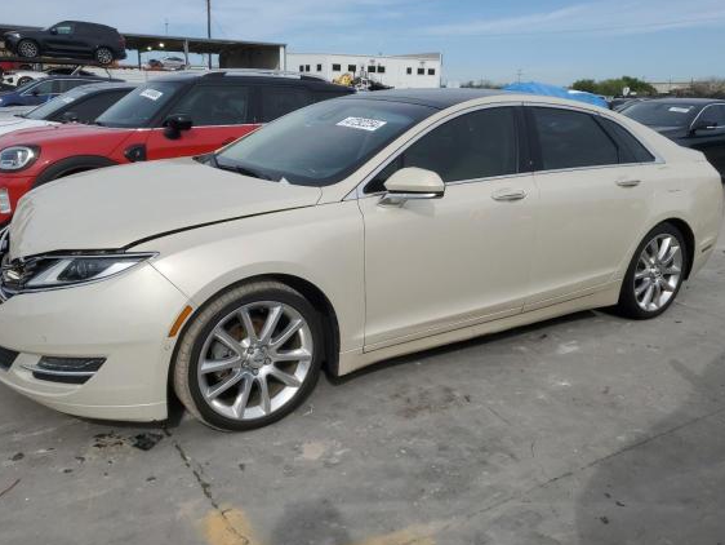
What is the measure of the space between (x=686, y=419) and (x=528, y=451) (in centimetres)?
96

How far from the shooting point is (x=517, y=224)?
3596 mm

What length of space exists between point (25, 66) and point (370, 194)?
2948cm

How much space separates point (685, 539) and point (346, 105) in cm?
283

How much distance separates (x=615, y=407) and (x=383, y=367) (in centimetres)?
125

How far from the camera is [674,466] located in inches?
113

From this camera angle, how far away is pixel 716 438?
3126 mm

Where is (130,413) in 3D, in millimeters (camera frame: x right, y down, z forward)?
(-969, 591, 2680)

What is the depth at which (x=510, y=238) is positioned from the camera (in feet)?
11.7

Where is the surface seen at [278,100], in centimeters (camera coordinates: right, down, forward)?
(-91, -186, 691)

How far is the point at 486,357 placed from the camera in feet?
12.8

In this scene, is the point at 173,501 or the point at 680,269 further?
the point at 680,269

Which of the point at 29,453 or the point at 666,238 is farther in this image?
the point at 666,238

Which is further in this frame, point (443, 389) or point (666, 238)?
point (666, 238)

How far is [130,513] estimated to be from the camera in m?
2.41

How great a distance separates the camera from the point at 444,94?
12.6ft

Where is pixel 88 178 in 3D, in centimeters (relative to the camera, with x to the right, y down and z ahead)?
(-152, -52, 353)

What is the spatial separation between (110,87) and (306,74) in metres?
2.80

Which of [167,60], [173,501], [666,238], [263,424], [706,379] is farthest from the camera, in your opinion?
[167,60]

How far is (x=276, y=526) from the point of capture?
238cm

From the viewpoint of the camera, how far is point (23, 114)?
9.00 meters

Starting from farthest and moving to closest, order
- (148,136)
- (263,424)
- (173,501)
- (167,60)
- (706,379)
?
(167,60) > (148,136) > (706,379) > (263,424) > (173,501)

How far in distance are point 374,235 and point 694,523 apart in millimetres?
1752
